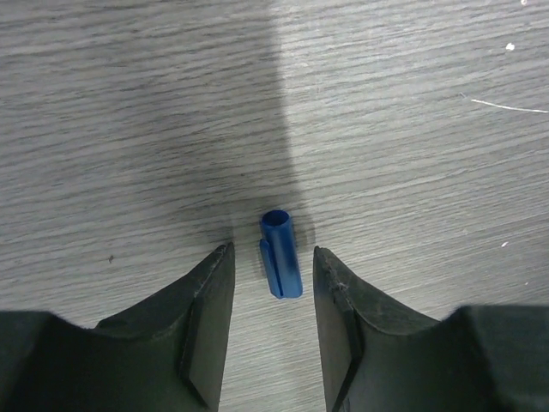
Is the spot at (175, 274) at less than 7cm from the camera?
no
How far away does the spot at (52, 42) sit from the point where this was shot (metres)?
0.097
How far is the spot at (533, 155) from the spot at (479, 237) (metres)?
0.045
